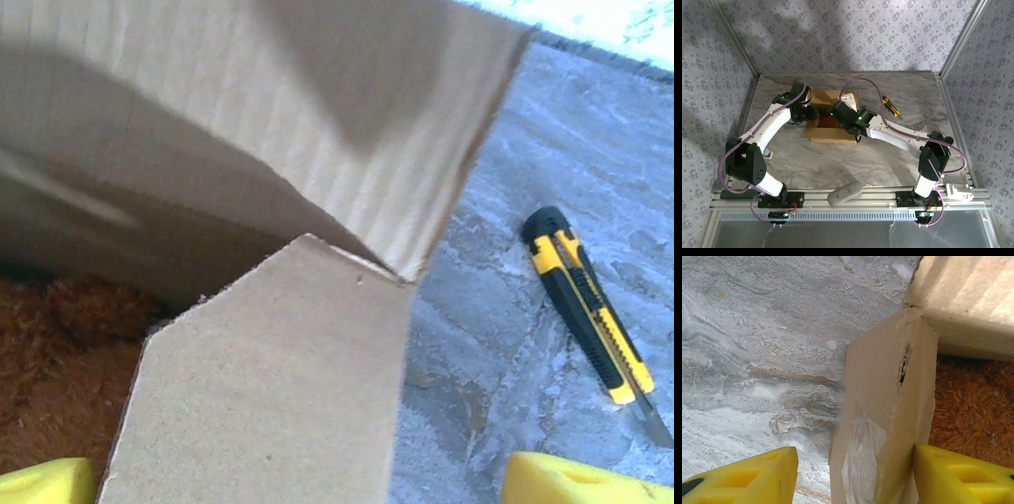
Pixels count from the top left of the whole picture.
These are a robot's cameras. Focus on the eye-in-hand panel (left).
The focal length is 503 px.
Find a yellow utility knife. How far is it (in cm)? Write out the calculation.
Pixel: (596, 324)
Edge pixels: (535, 213), (658, 444)
Span in the image = √((658 - 535)² + (444 - 213)²) = 262 px
Actual span ≈ 17.1 cm
Depth = focal length · actual span / span in the image = 503 · 17.1 / 262 = 32.8 cm
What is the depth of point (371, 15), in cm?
11.3
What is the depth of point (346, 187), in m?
0.133
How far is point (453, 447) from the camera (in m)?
0.300
